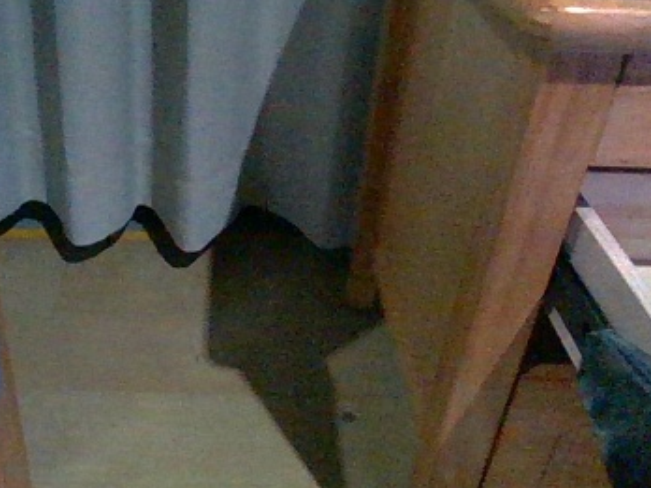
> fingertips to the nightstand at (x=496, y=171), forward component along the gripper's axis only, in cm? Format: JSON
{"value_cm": 28.9}
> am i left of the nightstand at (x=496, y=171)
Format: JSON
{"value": true}
